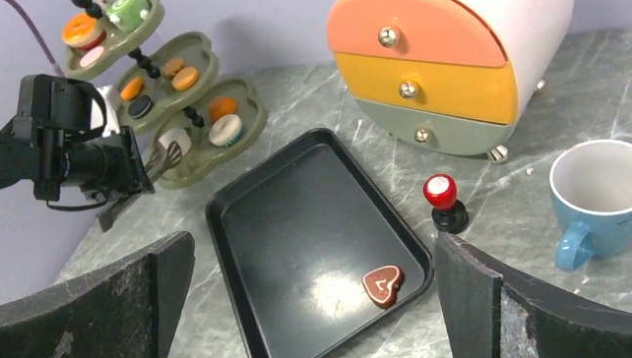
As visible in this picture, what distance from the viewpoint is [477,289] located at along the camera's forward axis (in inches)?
4.06

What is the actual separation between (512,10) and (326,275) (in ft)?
1.176

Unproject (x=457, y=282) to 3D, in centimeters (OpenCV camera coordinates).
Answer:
(4.0, 2.9, 11.9)

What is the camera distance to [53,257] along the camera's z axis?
0.804 metres

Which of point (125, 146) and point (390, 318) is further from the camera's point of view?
point (125, 146)

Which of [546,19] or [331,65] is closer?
[546,19]

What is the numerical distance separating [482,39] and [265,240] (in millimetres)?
393

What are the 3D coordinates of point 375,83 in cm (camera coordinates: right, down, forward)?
(7.3, -11.7, 52.1)

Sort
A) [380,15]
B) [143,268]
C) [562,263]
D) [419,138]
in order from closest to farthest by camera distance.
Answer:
[143,268], [562,263], [380,15], [419,138]

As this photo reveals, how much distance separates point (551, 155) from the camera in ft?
1.666

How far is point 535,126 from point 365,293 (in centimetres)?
30.6

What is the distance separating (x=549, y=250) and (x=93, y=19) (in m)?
0.722

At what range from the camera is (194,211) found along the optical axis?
73.4cm

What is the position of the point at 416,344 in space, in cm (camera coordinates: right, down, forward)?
(10.6, 17.4, 44.0)

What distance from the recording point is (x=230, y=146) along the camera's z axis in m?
0.781

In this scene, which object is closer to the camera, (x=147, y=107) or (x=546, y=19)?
(x=546, y=19)

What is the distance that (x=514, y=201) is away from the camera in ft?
1.615

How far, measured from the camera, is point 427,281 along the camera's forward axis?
453 millimetres

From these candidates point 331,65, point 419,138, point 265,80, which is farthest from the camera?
point 265,80

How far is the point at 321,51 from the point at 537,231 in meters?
0.536

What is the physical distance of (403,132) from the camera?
1.874ft

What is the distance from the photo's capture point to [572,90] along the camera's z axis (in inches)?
21.77

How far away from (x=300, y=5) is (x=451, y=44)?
439 mm
